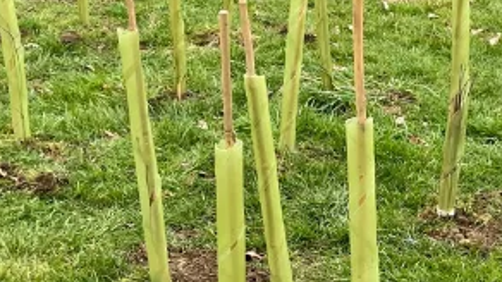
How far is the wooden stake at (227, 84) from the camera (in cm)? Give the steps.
Opposite edges: (223, 9), (229, 143)
Actual size ~ 29.7 cm
Apparent size = sqrt((229 - 223)**2 + (143 - 9)**2) = 134 px
Focal length ~ 1000 px
Distance = focal length * actual size / apparent size = 1000 * 29.7 / 134 = 221.6 cm
